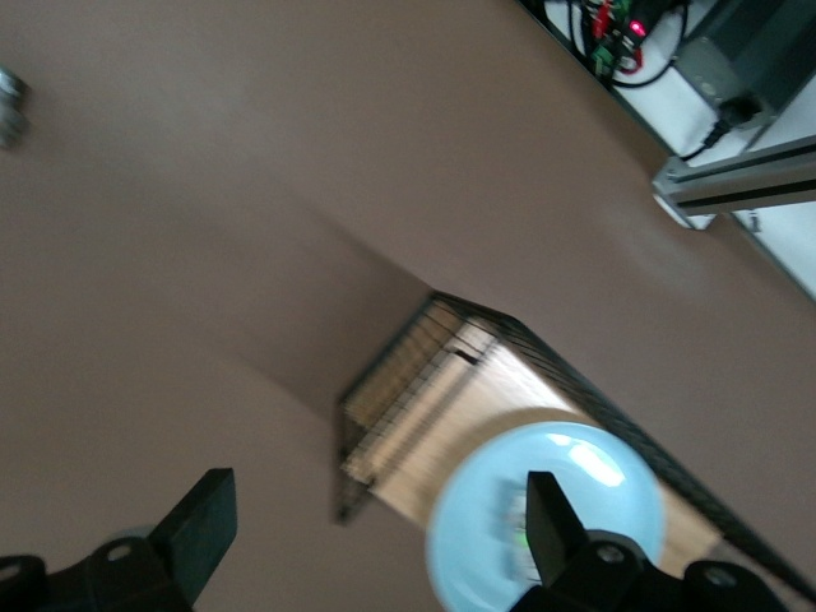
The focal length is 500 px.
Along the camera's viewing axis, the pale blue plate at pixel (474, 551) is 0.371 m out.
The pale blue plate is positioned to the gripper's right.
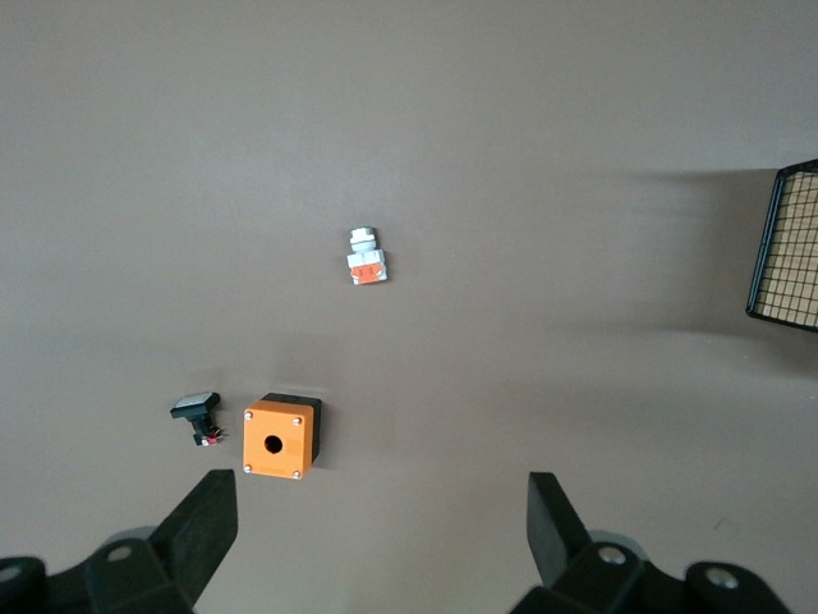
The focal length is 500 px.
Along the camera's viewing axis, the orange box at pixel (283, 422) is 0.555 m out.
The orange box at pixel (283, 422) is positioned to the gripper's left.
